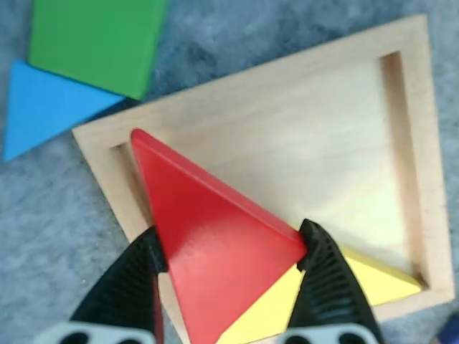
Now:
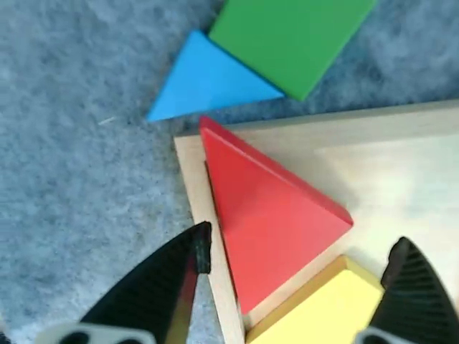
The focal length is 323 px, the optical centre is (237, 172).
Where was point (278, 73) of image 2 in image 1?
[105, 77]
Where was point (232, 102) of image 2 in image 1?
[79, 118]
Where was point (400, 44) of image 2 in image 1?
[212, 23]
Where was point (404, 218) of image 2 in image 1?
[292, 182]
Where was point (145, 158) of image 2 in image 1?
[28, 200]
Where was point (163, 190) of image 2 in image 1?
[57, 228]
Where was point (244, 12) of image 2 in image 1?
[51, 32]
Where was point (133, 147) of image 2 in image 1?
[10, 194]
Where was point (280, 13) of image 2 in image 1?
[83, 23]
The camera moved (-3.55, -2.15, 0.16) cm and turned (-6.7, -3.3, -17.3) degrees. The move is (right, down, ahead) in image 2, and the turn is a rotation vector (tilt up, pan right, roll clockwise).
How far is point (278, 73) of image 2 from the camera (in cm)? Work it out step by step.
Same point in image 1: (105, 77)
Lens distortion: small
Corrected for the turn = (105, 77) rotated by (6.7, 3.3, 17.3) degrees = (161, 3)
Disparity in x = 161 - 278 = -117 px
Pixels from centre = 161 - 237 = -76 px
Depth = (focal length * move right - pixels from centre * move ahead) / disparity = (323 * (-3.55) - (-76) * 0.16) / (-117) = (-1146.65 - (-12.16)) / (-117) = -1134.49 / (-117) = 9.7 cm
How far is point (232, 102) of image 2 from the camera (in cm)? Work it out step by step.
Same point in image 1: (79, 118)
Lens distortion: small
Corrected for the turn = (79, 118) rotated by (6.7, 3.3, 17.3) degrees = (125, 38)
Disparity in x = 125 - 232 = -107 px
Pixels from centre = 125 - 237 = -112 px
Depth = (focal length * move right - pixels from centre * move ahead) / disparity = (323 * (-3.55) - (-112) * 0.16) / (-107) = (-1146.65 - (-17.92)) / (-107) = -1128.73 / (-107) = 10.5 cm
